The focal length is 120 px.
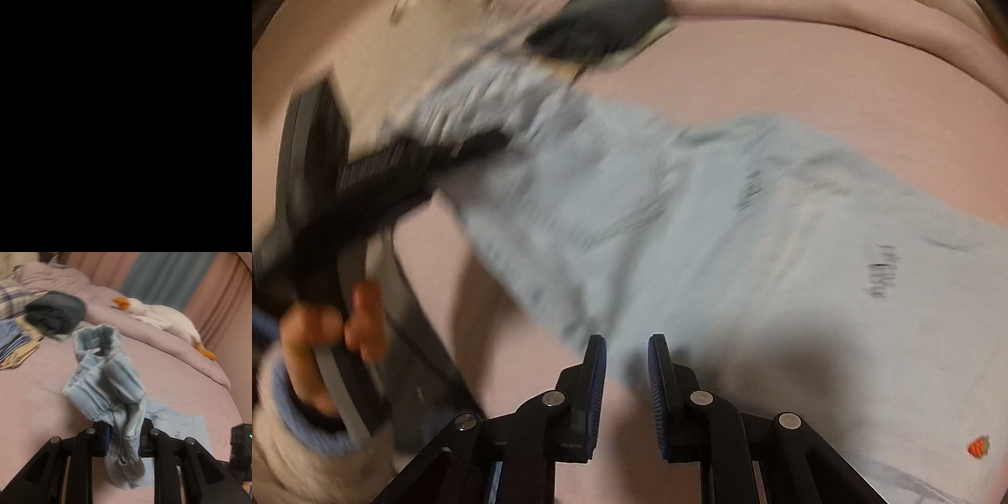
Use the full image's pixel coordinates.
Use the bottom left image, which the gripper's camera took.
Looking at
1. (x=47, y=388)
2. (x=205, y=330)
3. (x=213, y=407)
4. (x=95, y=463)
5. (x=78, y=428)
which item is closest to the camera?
(x=95, y=463)

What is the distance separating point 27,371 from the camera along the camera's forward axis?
8.10 inches

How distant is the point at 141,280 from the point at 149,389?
1.20 meters

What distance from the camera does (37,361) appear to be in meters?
0.24

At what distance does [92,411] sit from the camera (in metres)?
0.09

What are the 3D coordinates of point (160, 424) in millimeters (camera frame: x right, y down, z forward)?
(81, 109, 253)

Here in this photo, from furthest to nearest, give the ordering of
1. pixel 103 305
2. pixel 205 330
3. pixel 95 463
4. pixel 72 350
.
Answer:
pixel 205 330 > pixel 103 305 > pixel 72 350 > pixel 95 463

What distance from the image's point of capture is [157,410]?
0.906 feet

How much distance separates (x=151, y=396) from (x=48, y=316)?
395 millimetres

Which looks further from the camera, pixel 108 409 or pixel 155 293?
pixel 155 293

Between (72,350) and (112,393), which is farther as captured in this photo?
(72,350)

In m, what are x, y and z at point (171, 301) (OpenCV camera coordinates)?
(0.514, -0.857, 1.043)

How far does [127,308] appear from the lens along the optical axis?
645 millimetres

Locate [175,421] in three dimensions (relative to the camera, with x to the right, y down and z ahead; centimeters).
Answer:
(12.9, 11.5, 27.6)

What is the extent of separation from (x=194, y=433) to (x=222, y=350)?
1481mm

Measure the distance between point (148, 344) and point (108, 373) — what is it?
0.53 meters

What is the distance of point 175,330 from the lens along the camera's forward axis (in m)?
0.68

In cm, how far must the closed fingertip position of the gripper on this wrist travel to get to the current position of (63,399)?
14.8

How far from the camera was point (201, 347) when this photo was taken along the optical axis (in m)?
0.77

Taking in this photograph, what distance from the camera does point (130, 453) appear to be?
3.02 inches

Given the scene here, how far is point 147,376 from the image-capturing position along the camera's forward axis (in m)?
0.38

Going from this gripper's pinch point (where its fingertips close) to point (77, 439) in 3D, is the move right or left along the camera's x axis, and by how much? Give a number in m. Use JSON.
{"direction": "left", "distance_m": 0.030}

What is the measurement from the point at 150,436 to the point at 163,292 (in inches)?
54.54

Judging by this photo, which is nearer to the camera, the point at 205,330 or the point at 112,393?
the point at 112,393

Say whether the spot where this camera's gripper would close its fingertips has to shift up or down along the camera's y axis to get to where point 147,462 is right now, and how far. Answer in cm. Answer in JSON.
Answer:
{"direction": "down", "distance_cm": 12.5}

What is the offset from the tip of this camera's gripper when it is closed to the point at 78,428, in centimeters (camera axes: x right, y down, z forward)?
(-8.3, 5.4, 5.5)

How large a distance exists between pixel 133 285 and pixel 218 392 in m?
1.23
